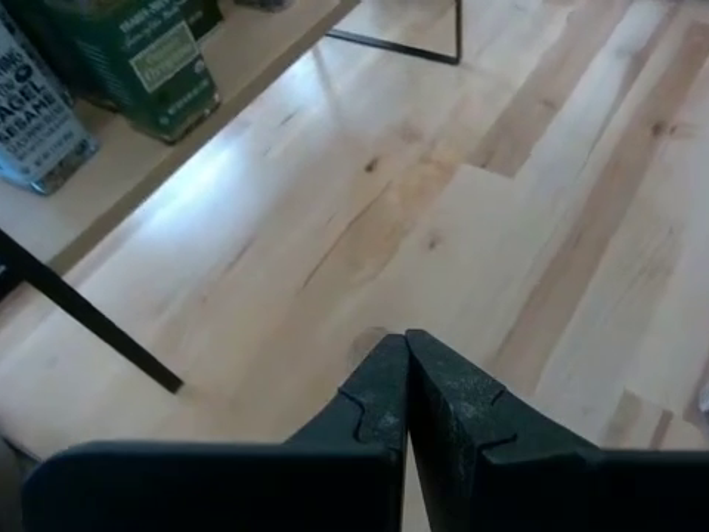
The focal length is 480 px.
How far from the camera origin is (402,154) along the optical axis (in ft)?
1.418

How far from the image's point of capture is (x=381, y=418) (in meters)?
0.065

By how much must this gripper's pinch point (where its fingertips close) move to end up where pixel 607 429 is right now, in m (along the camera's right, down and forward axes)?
(0.138, 0.075, 0.167)

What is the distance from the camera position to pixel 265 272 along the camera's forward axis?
0.384 m

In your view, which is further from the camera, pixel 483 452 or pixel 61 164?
pixel 61 164

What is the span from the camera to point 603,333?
309mm

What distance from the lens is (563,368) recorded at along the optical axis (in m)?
0.301

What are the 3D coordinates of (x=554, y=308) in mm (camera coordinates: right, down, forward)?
(136, 29, 325)

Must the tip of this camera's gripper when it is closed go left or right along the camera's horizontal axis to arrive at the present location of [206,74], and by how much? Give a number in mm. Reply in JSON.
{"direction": "left", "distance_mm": 87}

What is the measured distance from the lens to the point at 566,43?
481mm

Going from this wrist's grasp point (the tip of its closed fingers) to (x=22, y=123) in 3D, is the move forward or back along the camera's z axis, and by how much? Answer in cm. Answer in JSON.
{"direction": "forward", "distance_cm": 11.5}

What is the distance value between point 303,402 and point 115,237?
0.248 m

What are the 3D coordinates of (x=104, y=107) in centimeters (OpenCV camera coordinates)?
(-14.8, -9.4, 28.2)

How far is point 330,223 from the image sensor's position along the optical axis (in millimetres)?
401

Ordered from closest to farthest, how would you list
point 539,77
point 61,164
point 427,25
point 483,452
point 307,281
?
point 483,452
point 61,164
point 307,281
point 539,77
point 427,25

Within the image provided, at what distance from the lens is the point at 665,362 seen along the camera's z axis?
292 millimetres

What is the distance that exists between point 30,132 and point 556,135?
0.382m

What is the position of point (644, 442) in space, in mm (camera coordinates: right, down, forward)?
(166, 101, 270)

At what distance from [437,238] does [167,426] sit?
238 mm

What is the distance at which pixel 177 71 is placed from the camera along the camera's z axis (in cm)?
23.4

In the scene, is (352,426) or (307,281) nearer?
(352,426)

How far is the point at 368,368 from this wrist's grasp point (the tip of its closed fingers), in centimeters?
2.7

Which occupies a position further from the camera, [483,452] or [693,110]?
[693,110]

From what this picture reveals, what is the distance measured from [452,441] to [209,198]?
41.3cm

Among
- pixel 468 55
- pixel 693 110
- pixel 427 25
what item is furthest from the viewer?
pixel 427 25

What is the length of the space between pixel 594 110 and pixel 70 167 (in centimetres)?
41.1

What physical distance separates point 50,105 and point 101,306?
204 mm
